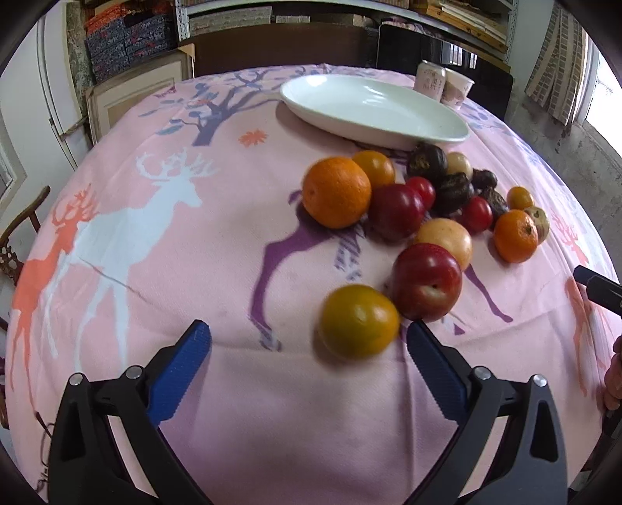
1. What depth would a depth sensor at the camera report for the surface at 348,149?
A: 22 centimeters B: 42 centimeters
A
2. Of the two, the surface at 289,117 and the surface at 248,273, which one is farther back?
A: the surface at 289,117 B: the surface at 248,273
A
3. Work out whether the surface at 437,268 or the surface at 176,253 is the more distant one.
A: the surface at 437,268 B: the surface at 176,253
B
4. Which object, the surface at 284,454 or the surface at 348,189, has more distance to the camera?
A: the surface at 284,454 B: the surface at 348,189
B
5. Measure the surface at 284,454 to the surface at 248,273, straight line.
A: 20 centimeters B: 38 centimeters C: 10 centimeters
C
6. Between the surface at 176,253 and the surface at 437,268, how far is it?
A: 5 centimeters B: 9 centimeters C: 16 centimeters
C
